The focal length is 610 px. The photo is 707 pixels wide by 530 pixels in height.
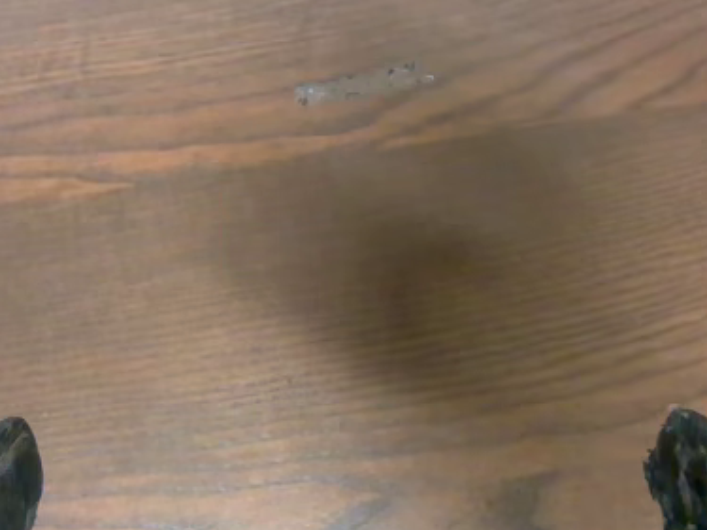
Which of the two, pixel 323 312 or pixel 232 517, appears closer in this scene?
pixel 232 517

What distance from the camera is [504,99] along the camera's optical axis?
0.356m

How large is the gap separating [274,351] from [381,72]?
0.178 m

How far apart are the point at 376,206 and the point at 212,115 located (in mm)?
112

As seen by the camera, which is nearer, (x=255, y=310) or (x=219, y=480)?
(x=219, y=480)

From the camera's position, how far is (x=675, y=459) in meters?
0.091

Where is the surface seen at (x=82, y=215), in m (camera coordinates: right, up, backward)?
(-0.150, 0.027, -0.332)

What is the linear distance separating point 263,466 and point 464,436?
0.312ft

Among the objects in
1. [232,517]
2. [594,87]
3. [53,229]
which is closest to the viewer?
[232,517]

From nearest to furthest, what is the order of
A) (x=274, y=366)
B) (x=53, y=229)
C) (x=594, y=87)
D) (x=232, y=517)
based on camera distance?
1. (x=232, y=517)
2. (x=274, y=366)
3. (x=53, y=229)
4. (x=594, y=87)

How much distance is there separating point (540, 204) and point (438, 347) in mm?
98

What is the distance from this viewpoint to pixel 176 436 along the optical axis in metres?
0.289

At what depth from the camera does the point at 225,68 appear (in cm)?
36.6

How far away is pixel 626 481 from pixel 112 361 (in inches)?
9.85

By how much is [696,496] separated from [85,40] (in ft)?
1.315

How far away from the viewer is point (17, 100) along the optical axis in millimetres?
360

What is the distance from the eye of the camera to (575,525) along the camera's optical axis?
0.899 ft

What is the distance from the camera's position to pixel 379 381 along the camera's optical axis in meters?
0.298

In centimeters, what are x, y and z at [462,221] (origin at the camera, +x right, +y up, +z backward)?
(5.8, 2.3, -32.8)

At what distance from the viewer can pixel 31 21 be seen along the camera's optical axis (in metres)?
0.382

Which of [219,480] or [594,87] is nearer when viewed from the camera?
[219,480]

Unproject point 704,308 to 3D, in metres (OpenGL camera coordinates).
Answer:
(0.174, -0.022, -0.309)

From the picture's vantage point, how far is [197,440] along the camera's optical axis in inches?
11.37
